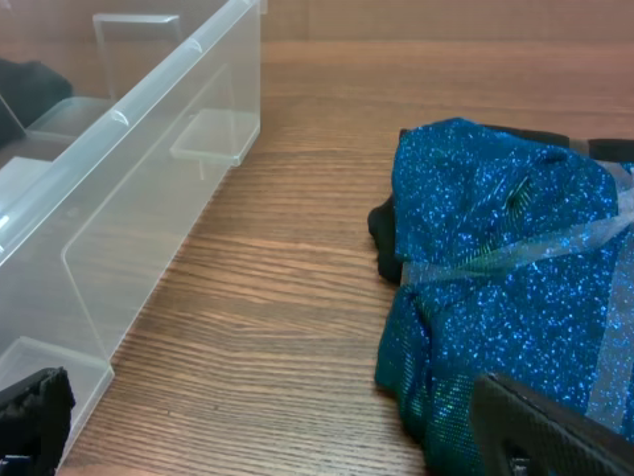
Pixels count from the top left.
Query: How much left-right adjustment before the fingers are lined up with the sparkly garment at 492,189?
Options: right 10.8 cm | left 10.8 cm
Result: right 10.8 cm
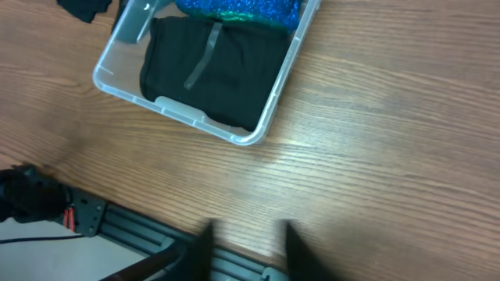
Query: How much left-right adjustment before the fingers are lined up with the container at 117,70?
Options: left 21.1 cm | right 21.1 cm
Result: left 21.1 cm
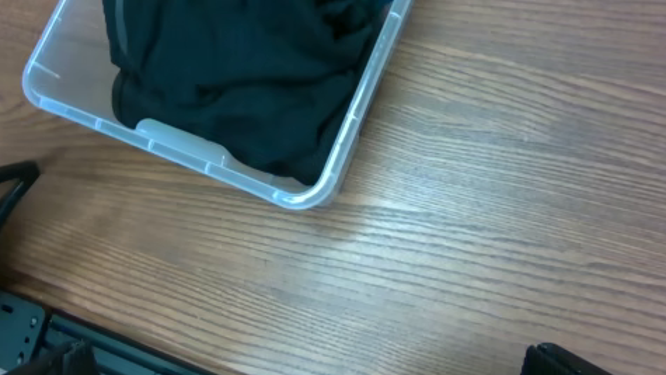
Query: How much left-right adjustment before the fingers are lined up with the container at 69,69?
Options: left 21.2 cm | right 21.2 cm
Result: left 21.2 cm
